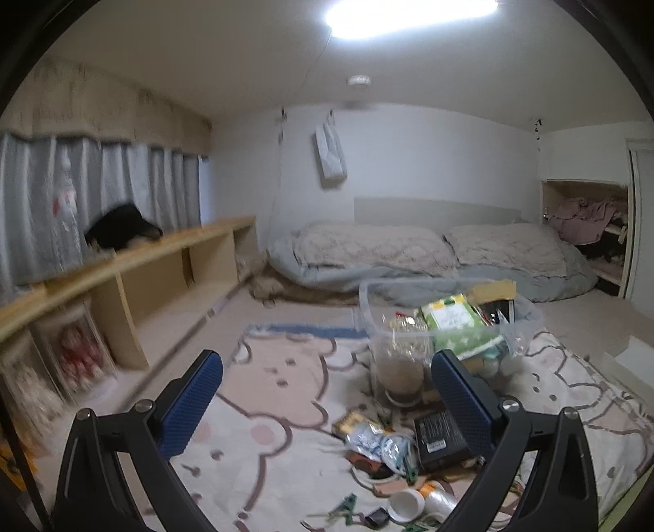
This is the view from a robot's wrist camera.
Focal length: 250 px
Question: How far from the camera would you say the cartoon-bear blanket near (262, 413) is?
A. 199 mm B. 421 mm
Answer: B. 421 mm

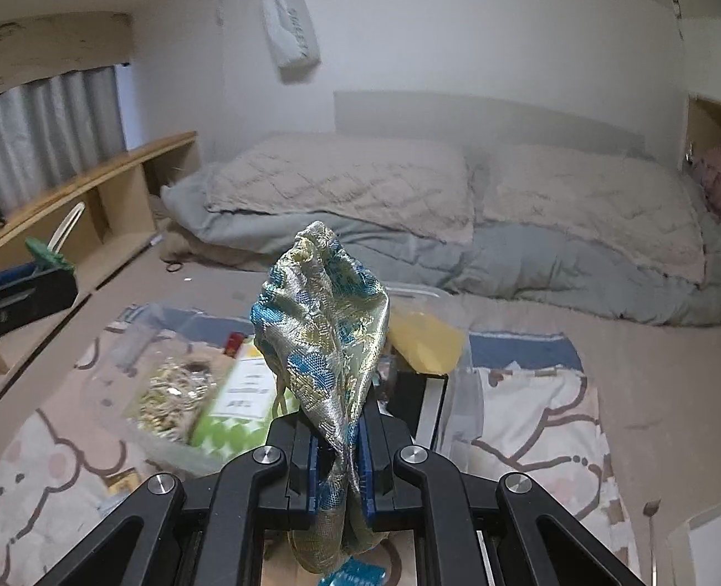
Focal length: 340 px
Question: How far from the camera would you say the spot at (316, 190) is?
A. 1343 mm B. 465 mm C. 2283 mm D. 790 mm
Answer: D. 790 mm

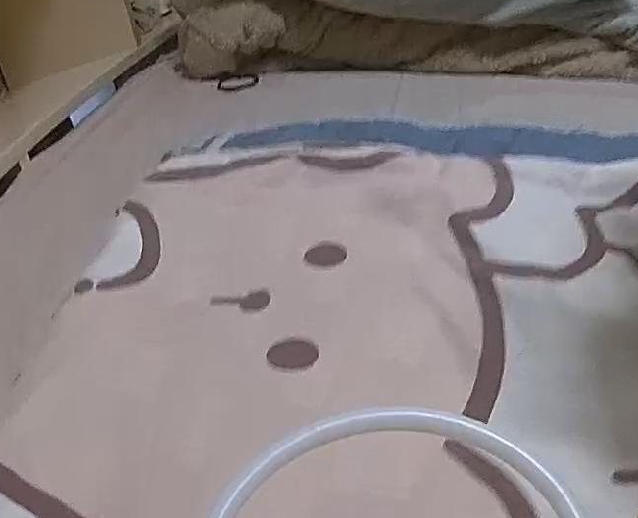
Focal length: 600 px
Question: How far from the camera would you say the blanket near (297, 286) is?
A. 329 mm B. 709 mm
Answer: A. 329 mm

